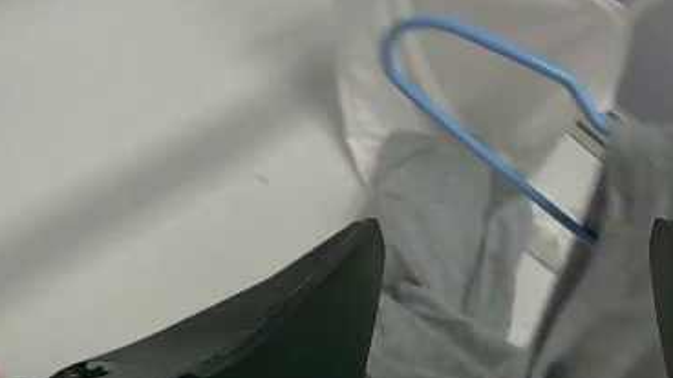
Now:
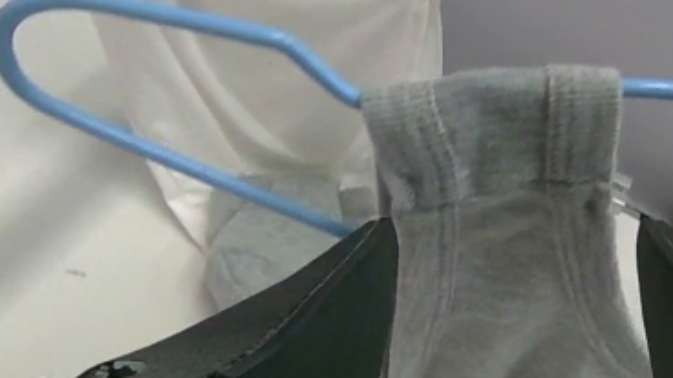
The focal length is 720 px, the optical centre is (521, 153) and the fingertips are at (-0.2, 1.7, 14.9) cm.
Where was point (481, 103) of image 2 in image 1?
out of view
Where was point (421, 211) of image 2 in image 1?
[625, 221]
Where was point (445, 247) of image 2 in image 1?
[633, 251]
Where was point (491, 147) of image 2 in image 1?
out of view
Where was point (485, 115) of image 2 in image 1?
out of view
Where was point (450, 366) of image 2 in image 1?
[602, 339]
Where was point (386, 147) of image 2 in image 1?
[617, 171]
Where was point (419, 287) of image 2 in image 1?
[604, 273]
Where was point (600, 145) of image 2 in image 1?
out of view
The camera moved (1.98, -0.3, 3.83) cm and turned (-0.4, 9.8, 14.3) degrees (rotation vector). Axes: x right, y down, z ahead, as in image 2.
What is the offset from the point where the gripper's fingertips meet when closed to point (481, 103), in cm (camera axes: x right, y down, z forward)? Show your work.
Same point in image 1: out of view, so can't triangulate
Depth by eye ≈ 14.2 cm
Right of the camera = (x − centre x) × depth ÷ focal length = (481 − 521) × 14.2 ÷ 720 = -0.8 cm
Down from the camera = (y − centre y) × depth ÷ focal length = (103 − 153) × 14.2 ÷ 720 = -1.0 cm
From the fingertips = (right, down, depth) − fingertips = (-0.8, -1.0, 14.2) − (-0.2, 1.7, 14.9) = (-0.6, -2.7, -0.7) cm
Between the fingers? no
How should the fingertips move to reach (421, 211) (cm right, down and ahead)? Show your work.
Same point in image 1: (625, 221)
Lens distortion: small
Corrected for the turn = (625, 221) rotated by (0.4, -9.8, -14.3) degrees = (515, 203)
Shift in x = 515 − 421 = 94 px
Pixels from centre = 515 − 521 = -6 px
Depth = (focal length × move right − pixels from centre × move ahead) ÷ shift = (720 × 1.98 − (-6) × 3.83) ÷ 94 = (1425.6 − (-22.98)) ÷ 94 = 1448.58 ÷ 94 = 15.4 cm
Right of the camera = (x − centre x) × depth ÷ focal length = (421 − 521) × 15.4 ÷ 720 = -2.1 cm
Down from the camera = (y − centre y) × depth ÷ focal length = (211 − 153) × 15.4 ÷ 720 = 1.2 cm
From the fingertips = (right, down, depth) − fingertips = (-2.1, 1.2, 15.4) − (-0.2, 1.7, 14.9) = (-1.9, -0.5, 0.5) cm
Between the fingers? maybe
